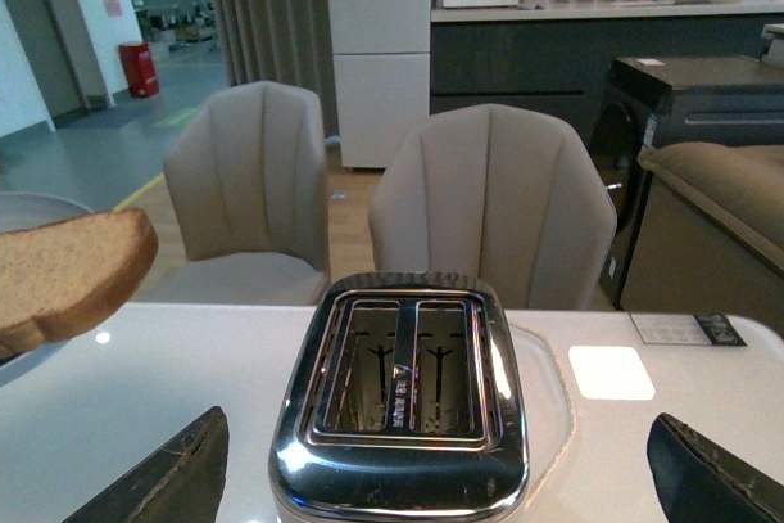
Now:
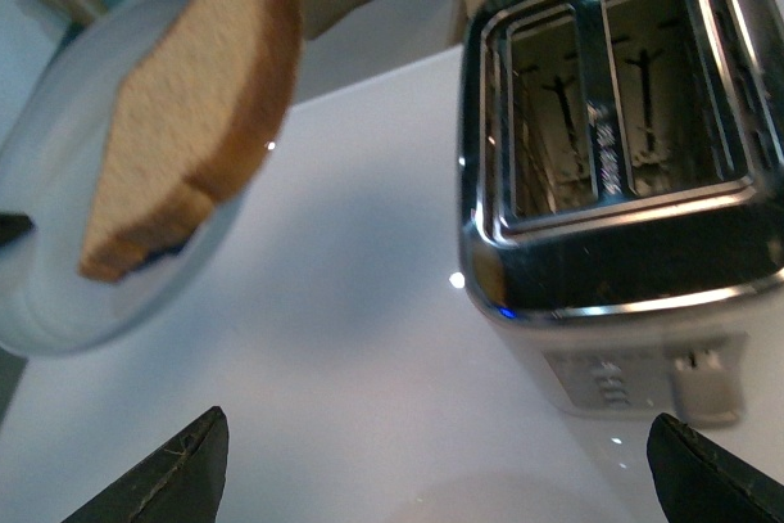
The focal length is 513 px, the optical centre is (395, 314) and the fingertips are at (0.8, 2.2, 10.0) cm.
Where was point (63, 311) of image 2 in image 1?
out of view
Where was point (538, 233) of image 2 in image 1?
[338, 442]
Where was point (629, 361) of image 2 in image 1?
out of view
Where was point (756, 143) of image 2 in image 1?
[490, 418]
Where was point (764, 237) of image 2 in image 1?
[486, 478]
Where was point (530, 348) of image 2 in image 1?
out of view
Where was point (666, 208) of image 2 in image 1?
[429, 444]
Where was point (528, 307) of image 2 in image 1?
[316, 499]
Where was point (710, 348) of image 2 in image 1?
out of view
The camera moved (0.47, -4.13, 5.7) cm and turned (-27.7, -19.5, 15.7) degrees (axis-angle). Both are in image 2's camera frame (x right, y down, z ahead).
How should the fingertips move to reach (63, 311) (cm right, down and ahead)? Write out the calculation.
Same point in image 1: out of view, so can't triangulate
Depth ≈ 25.4 cm
Right of the camera ≈ -16.6 cm
Down from the camera ≈ -0.1 cm
Offset = (right, down, depth) - fingertips = (-16.6, -0.1, 25.4) - (0.8, 2.2, 10.0) = (-17.4, -2.3, 15.4) cm
Would the fingertips close on that exact spot? no
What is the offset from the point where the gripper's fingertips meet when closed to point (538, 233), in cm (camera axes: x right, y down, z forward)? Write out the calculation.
Same point in image 1: (338, 442)
Lens distortion: small
With the camera's turn undone = (338, 442) rotated by (27.7, 19.5, -15.7) degrees = (519, 176)
Shift in y = 176 - 233 = -57 px
Pixels from centre = 176 - 314 = -138 px
Depth = (focal length × move down - pixels from centre × move ahead) / shift = (513 × (-4.13) - (-138) × 5.7) / (-57) = (-2118.69 - (-786.6)) / (-57) = -1332.09 / (-57) = 23.4 cm
Right of the camera = (x - centre x) × depth / focal length = (538 - 395) × 23.4 / 513 = 6.5 cm
Down from the camera = (y - centre y) × depth / focal length = (233 - 314) × 23.4 / 513 = -3.7 cm
Offset = (right, down, depth) - fingertips = (6.5, -3.7, 23.4) - (0.8, 2.2, 10.0) = (5.7, -5.9, 13.4) cm
Would the fingertips close on that exact spot? no
